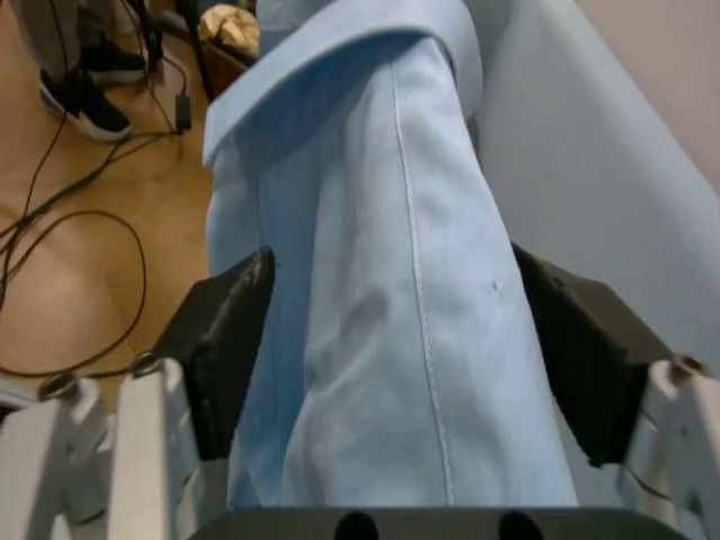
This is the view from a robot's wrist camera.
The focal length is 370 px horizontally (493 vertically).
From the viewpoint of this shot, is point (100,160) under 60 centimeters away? No
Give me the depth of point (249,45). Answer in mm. Approx. 1401 millimeters
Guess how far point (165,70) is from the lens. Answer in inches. Approx. 62.7 inches
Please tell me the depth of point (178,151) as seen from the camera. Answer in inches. Approx. 54.1 inches
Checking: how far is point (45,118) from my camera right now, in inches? Approx. 51.2 inches
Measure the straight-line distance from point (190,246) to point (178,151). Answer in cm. Approx. 37.0 centimeters
